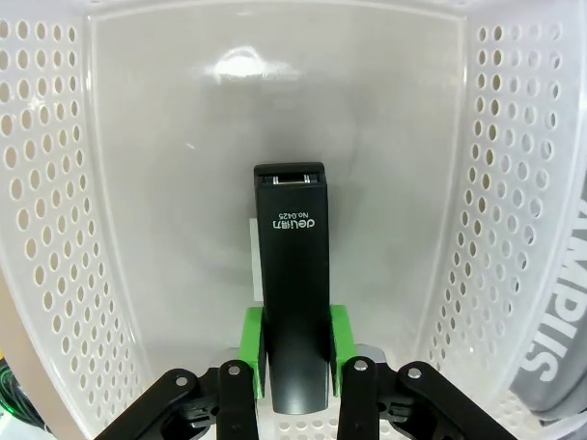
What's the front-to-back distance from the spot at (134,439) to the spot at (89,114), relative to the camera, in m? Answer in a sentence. The depth of the spot at (89,114) minus the depth of the spot at (134,439) comes out to 0.074 metres.
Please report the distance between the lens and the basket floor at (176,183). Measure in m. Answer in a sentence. The estimated depth of the basket floor at (176,183) from the camera is 0.165 metres.
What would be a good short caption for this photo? Gripper holding a black stapler
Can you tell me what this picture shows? A black gripper with green fingertips holds a black Deli stapler over a white plastic basket with rows of holes in its sides.
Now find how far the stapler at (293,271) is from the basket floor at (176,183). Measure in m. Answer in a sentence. A string stretched from the basket floor at (176,183) to the stapler at (293,271) would measure 0.077 metres.
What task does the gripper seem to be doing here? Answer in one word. Grasping
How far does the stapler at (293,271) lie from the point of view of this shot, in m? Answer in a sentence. The stapler at (293,271) appears at a camera distance of 0.130 metres.
